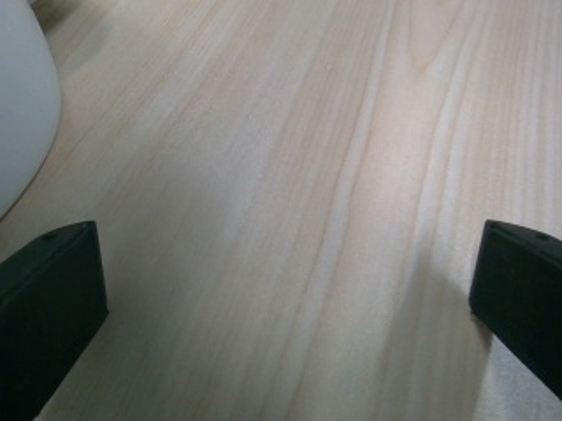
Is point <150, 342> less than 6 centimetres away from where the picture was taken?
[1] Yes [2] No
2
distance from camera to point <269, 328>?
[1] 9.4 centimetres [2] 16.0 centimetres [3] 27.3 centimetres [4] 5.5 centimetres
1
Depth of point <438, 193> from the viewer?
[1] 8.2 centimetres [2] 11.7 centimetres [3] 16.6 centimetres
2
Guess how far point <185, 402> is from the lens.
[1] 4.0 centimetres [2] 8.5 centimetres
2
please estimate depth for point <450, 311>
[1] 17.2 centimetres [2] 10.1 centimetres
2
Could you check if point <95, 255> is closer to the camera than 20 centimetres?
[1] Yes [2] No
1
Distance from point <438, 193> to point <185, 402>?
[1] 16.5 centimetres [2] 8.9 centimetres
2
Measure the straight-line distance from point <150, 342> to point <95, 255>.
[1] 2.6 centimetres [2] 0.3 centimetres [3] 0.6 centimetres [4] 1.3 centimetres
1
